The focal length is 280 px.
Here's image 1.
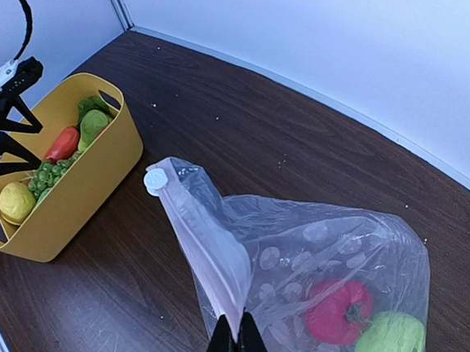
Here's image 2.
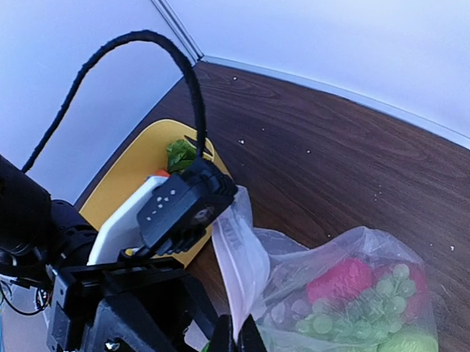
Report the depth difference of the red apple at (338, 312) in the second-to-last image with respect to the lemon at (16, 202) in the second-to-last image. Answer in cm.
-9.7 cm
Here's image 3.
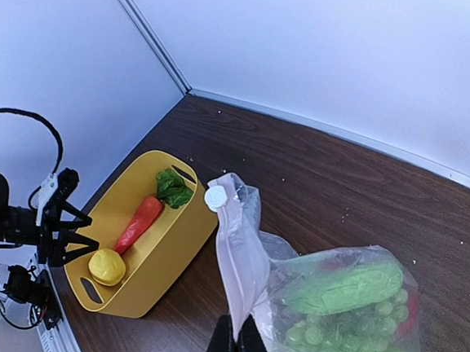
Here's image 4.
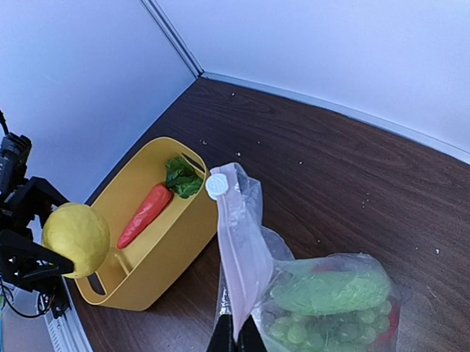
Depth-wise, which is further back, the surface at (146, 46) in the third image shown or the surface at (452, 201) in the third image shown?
the surface at (146, 46) in the third image shown
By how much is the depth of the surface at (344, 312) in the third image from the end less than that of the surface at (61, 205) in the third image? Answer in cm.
12.4 cm
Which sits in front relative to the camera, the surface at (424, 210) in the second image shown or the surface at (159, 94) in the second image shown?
the surface at (424, 210) in the second image shown
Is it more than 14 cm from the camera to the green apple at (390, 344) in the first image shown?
yes
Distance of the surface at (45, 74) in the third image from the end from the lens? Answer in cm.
56.6 cm
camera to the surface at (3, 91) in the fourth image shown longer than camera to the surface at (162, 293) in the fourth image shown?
yes
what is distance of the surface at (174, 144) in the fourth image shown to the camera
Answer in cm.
52.6 cm
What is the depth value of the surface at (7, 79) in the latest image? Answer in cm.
51.3 cm
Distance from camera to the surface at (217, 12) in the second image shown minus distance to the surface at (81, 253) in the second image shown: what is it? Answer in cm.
41.6 cm
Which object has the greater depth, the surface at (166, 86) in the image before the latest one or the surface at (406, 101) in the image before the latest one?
the surface at (166, 86) in the image before the latest one
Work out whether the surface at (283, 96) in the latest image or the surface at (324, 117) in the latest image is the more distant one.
the surface at (283, 96) in the latest image
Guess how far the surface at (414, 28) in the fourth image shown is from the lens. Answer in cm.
28.7 cm
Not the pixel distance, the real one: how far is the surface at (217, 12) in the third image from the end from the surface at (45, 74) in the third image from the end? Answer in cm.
46.6 cm
